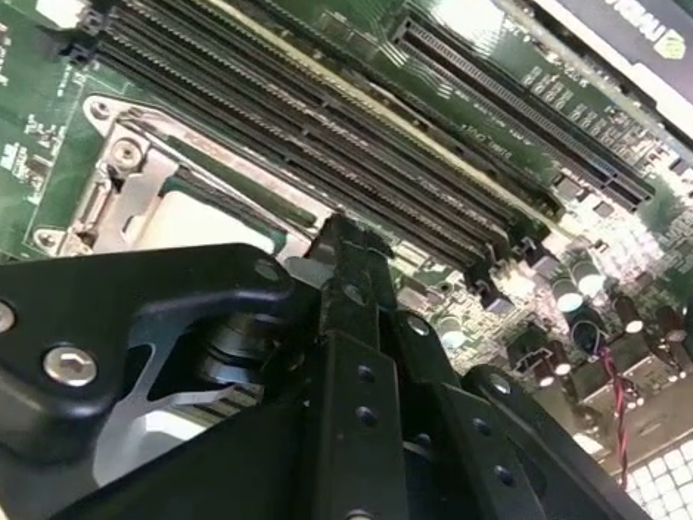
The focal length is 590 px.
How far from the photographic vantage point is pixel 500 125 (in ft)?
0.562

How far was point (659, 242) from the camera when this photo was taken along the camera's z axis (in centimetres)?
19.5

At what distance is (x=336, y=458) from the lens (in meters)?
0.071

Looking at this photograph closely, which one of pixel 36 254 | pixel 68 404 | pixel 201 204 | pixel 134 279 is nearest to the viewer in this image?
pixel 68 404

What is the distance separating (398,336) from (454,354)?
11.5 cm

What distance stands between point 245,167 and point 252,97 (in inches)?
0.87

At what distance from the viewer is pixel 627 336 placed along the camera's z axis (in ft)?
0.707

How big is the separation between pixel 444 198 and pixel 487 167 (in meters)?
0.016

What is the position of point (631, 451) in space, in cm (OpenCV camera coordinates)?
(10.2, 6.9, 21.1)

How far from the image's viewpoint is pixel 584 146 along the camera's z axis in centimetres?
16.5

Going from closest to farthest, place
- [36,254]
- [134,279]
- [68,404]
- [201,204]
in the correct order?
[68,404] < [134,279] < [201,204] < [36,254]

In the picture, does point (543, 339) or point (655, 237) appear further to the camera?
point (543, 339)

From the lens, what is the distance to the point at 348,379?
0.287 ft

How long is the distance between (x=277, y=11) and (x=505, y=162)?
78 mm

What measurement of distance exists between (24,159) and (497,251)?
6.01 inches

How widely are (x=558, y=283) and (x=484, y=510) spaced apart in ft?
0.471

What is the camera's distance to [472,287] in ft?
0.622

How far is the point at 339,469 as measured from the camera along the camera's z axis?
2.72 inches

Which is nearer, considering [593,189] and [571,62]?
[571,62]

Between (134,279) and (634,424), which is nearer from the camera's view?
(134,279)

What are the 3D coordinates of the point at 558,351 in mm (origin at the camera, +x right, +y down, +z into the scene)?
(77, 33, 217)

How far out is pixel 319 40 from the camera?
157 mm

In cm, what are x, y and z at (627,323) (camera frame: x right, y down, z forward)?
(9.4, 2.2, 20.2)
